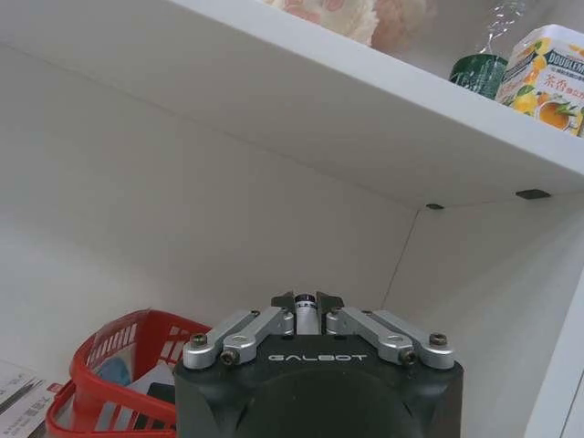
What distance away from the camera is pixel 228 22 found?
173mm

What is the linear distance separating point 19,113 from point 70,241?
0.15 meters

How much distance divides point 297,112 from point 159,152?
0.696ft

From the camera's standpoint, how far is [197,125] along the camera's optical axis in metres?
0.40

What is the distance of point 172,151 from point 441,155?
0.950 feet

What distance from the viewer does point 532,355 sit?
194mm

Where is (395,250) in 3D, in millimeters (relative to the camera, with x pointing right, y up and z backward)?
(127, -34, -422)

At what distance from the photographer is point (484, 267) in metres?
0.26

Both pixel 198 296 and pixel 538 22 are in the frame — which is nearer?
pixel 538 22

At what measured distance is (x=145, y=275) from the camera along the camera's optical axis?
40.1 cm

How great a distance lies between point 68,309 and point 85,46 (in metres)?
0.28

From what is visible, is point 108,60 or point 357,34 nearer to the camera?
point 357,34

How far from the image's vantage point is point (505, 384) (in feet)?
0.67

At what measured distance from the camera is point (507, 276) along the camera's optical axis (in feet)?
0.78

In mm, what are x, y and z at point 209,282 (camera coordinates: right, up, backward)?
(-89, -69, -405)

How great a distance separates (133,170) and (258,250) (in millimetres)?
167

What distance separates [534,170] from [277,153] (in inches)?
10.33

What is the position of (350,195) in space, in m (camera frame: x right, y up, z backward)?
(0.073, 0.031, -0.416)

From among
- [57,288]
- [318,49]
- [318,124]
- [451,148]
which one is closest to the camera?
[318,49]

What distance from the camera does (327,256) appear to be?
0.41 meters

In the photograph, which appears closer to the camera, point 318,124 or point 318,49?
point 318,49

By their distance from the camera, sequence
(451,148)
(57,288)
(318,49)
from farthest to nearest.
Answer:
(57,288), (451,148), (318,49)

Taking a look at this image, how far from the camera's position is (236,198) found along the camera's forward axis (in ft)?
1.34
